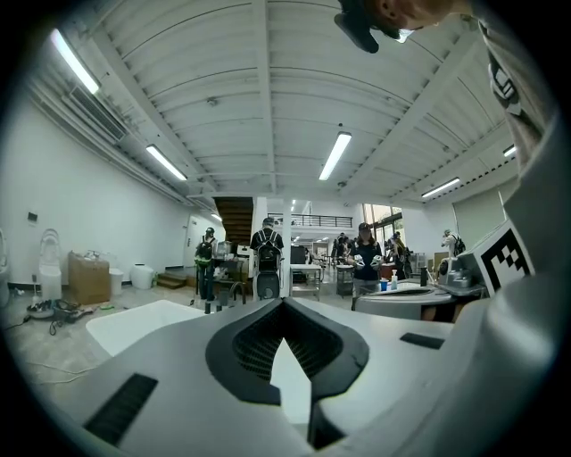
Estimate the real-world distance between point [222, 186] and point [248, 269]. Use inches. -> ~95.7 inches
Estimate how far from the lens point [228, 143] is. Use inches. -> ~81.1 inches
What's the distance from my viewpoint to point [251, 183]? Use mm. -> ~3502 millimetres
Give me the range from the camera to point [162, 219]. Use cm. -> ~314.8 centimetres
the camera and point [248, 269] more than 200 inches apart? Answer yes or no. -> no
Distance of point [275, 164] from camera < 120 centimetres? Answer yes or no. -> no
